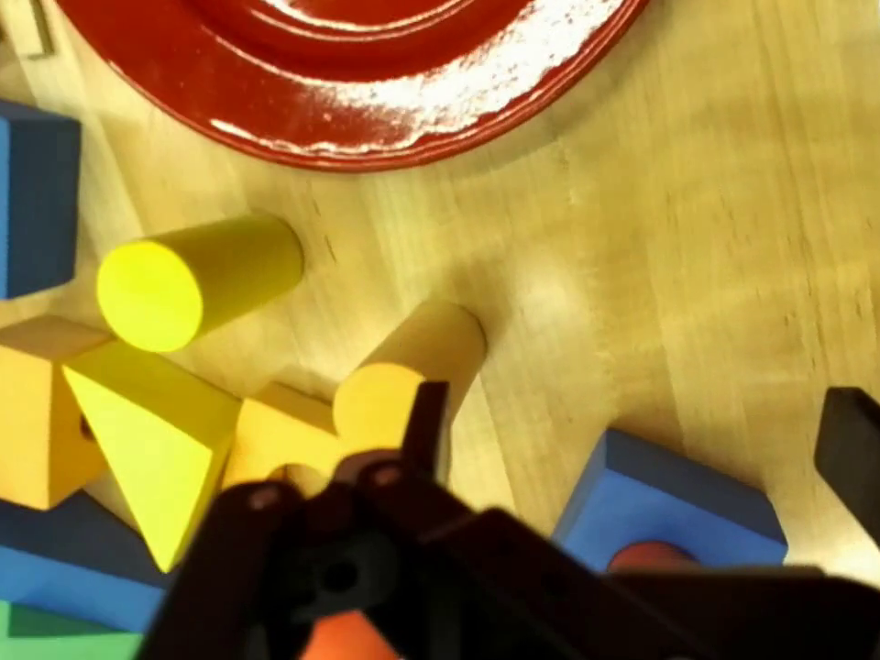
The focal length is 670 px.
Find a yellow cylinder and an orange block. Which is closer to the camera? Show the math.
Yellow cylinder: pixel (187, 278), depth ≈ 21.6 cm
Orange block: pixel (37, 456), depth ≈ 29.4 cm
Compare the depths: 21.6 < 29.4
Answer: yellow cylinder
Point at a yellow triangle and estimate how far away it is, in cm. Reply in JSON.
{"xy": [159, 413], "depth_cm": 28.1}
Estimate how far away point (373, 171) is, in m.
0.248
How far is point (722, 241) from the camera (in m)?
0.258
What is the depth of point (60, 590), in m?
0.318
